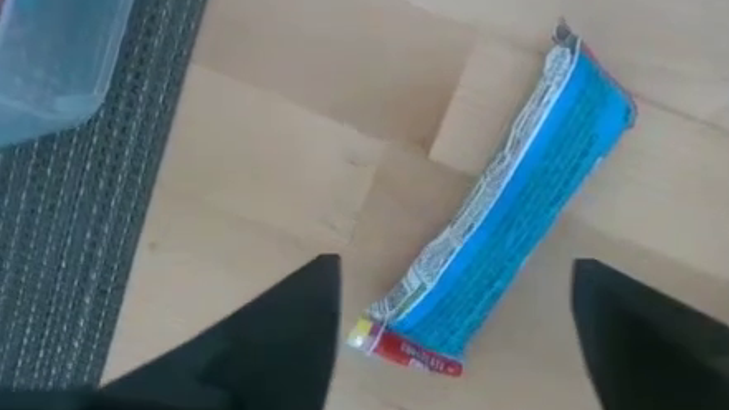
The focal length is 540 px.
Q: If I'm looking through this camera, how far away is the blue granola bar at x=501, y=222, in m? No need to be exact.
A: 0.17 m from the camera.
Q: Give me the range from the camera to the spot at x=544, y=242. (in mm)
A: The spot at x=544, y=242 sits about 187 mm away.
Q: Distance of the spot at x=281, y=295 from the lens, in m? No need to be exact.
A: That's 0.08 m.
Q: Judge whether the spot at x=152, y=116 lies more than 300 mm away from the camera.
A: No.
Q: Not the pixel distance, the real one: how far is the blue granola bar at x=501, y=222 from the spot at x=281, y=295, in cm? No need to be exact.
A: I'd say 11 cm.
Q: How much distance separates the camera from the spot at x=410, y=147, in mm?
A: It's 189 mm away.
